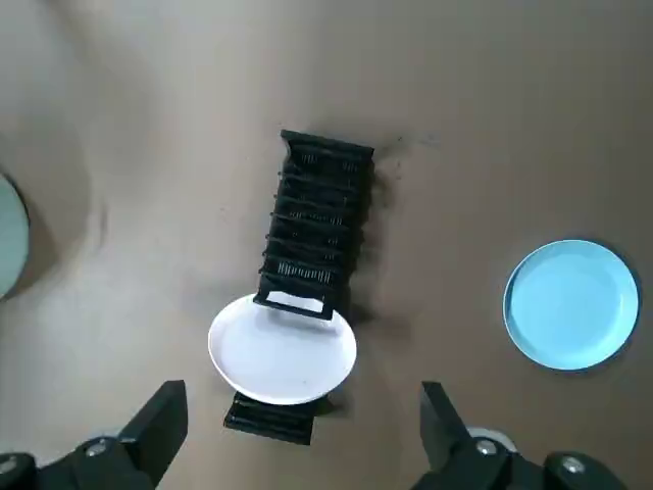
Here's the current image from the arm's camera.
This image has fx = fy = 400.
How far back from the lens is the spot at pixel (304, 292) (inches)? 20.9
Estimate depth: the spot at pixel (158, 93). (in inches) 22.2
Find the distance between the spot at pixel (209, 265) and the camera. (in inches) 22.8
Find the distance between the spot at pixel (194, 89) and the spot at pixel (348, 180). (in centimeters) 25.9
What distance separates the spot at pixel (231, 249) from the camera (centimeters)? 57.6
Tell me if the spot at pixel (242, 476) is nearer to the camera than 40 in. yep
